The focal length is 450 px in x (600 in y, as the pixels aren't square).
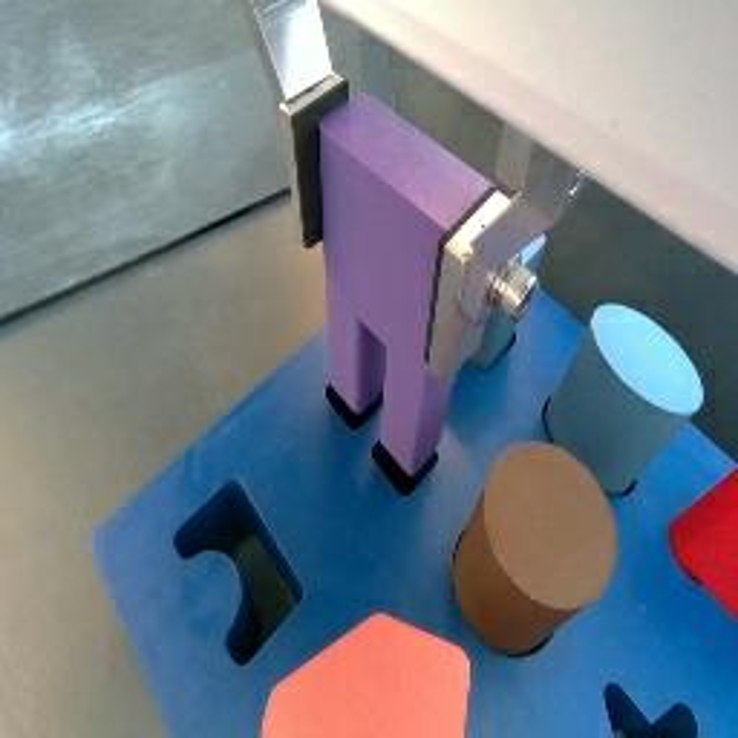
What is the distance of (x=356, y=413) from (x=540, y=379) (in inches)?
3.63

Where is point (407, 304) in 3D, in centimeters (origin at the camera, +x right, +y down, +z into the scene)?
(1.4, -1.5, 13.6)

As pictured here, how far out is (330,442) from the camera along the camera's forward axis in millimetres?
203

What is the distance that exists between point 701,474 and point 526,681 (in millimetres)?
112

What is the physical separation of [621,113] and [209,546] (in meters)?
0.20

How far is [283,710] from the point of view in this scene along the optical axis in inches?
4.42

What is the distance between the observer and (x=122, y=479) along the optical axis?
24.5cm

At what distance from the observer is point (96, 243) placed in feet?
0.99

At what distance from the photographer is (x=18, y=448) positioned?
251mm

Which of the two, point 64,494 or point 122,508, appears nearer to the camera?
point 122,508

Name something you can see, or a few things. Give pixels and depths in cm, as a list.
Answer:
- blue board [318,578]: 17.7 cm

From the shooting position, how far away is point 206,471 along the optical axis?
19.5 centimetres

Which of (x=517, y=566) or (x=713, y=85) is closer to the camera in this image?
(x=713, y=85)

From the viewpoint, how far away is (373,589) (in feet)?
0.57

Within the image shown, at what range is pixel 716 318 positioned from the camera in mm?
223

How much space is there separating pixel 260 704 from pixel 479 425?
4.92 inches

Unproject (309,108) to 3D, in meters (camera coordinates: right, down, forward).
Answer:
(-0.014, -0.056, 0.128)
